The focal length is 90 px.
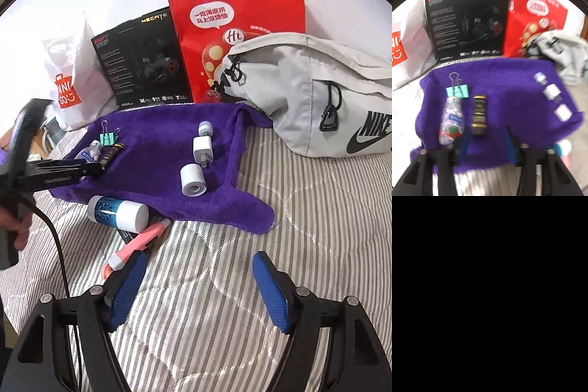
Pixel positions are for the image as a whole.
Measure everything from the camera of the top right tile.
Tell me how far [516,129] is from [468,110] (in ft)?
0.311

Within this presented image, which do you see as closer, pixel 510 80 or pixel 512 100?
pixel 512 100

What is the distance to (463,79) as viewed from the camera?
20.6cm

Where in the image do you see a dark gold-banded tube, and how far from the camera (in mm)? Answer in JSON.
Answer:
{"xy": [479, 115], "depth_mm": 155}

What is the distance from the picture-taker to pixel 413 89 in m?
0.199

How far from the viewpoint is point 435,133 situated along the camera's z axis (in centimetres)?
12.4

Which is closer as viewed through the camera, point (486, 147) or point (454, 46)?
point (486, 147)

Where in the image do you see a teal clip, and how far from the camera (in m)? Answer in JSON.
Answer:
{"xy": [457, 91], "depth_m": 0.174}

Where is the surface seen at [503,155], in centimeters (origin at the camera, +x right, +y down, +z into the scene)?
(2.2, 9.2, 12.7)

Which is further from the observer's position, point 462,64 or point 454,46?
point 454,46

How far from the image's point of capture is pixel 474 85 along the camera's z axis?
0.203m

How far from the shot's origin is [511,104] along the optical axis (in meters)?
0.182

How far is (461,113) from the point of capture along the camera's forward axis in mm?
145

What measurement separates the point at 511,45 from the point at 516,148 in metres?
0.277

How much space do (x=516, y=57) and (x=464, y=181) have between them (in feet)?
1.155

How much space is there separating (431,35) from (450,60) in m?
0.107

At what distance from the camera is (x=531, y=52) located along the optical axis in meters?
0.264

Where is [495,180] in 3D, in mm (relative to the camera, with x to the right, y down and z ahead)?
(9, 133, 106)

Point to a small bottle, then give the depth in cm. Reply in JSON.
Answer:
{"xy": [452, 120], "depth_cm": 12.4}

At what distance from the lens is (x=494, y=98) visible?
0.186 meters
